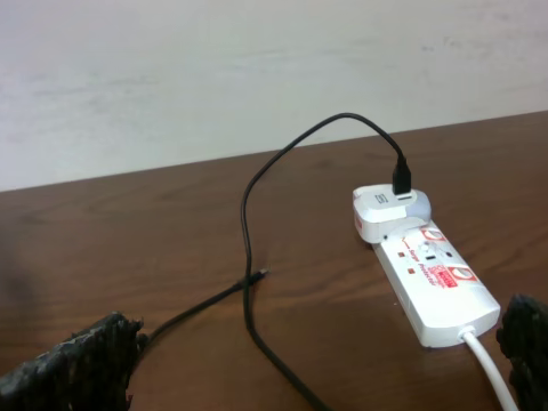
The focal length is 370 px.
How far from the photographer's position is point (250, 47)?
0.53 metres

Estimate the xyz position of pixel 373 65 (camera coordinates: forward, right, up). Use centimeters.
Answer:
(54.4, 15.1, 21.0)

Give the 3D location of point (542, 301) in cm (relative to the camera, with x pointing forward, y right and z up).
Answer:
(27.9, 21.6, -7.8)

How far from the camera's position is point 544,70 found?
0.56m

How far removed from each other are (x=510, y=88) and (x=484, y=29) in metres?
0.11

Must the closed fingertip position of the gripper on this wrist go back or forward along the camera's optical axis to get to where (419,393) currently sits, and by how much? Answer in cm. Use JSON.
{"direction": "forward", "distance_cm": 14.1}

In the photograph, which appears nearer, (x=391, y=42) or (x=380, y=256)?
(x=380, y=256)

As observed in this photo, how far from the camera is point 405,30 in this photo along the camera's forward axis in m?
0.52

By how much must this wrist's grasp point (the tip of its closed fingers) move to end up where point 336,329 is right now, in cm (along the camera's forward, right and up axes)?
(19.6, 4.2, -6.4)

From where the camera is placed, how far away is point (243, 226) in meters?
0.43

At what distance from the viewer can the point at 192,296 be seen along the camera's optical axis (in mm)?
350

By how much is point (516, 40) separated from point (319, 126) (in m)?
0.33

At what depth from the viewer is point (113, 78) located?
1.777ft

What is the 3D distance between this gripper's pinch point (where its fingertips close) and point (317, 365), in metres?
0.19

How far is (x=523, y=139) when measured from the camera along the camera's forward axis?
517mm

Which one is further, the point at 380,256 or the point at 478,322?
the point at 380,256

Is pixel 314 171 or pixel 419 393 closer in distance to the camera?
pixel 419 393

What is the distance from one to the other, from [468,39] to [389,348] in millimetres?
488

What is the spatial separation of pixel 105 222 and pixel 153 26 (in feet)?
0.88

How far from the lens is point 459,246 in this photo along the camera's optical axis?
0.35 meters

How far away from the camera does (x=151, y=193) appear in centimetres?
54.0

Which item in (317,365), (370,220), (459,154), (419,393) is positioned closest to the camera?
(419,393)

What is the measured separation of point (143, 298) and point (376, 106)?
0.43 m

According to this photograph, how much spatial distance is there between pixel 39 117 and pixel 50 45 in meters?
0.11

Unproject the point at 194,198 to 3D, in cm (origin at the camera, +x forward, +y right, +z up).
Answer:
(51.1, -10.6, 1.0)

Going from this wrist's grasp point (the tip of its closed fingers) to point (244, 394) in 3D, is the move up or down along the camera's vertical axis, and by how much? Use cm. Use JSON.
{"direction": "down", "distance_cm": 9.6}

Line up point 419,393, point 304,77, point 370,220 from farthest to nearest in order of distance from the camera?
point 304,77, point 370,220, point 419,393
